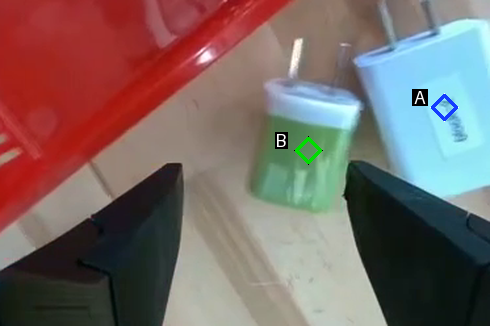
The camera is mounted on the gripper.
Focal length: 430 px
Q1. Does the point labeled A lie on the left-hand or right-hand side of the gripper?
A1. right

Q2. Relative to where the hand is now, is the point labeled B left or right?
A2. right

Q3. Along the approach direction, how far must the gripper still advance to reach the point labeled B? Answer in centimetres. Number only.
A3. 2.6

